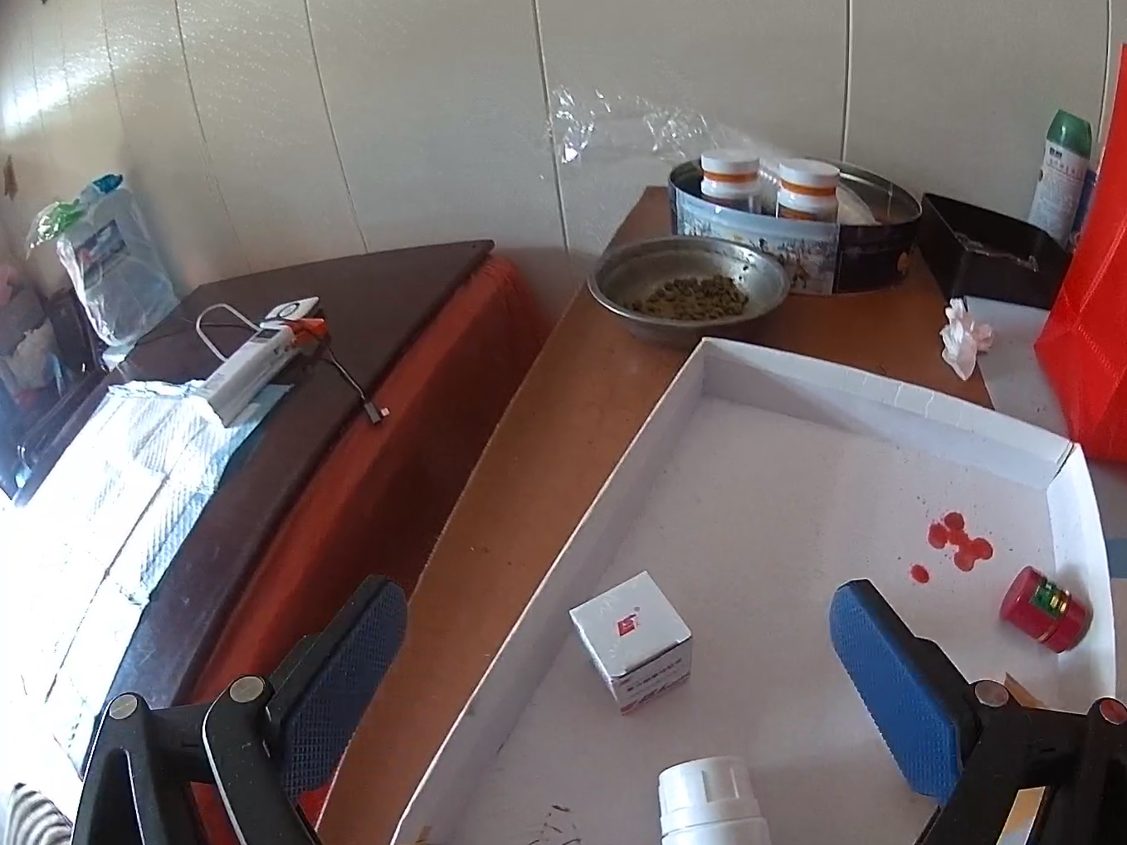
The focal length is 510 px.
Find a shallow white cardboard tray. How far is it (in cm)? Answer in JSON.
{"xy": [798, 376], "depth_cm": 28.5}
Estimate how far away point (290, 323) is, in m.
0.553
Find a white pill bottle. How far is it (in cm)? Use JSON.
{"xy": [715, 839], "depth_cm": 12.3}
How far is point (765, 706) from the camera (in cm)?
18.4
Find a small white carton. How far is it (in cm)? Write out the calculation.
Location: (632, 642)
Endpoints: (592, 664), (680, 616)
Span in the image = √((680 − 592)² + (664 − 616)²) = 100 px
True span ≈ 3.3 cm
Distance from the camera = focal length × true span ÷ span in the image = 510 × 3.3 ÷ 100 = 16.8 cm
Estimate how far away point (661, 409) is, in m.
0.259
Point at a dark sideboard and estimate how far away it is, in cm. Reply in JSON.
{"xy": [389, 305], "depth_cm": 61.1}
